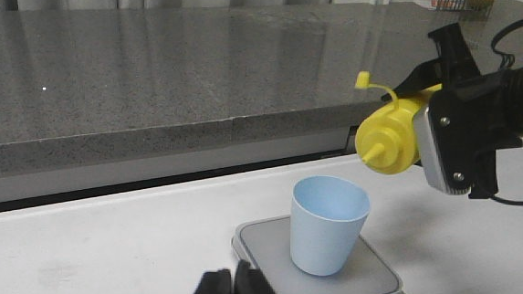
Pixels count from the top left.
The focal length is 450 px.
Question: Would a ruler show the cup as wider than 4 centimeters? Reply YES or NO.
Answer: YES

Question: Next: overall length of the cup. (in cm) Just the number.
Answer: 9.8

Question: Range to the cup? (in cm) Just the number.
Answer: 46.0

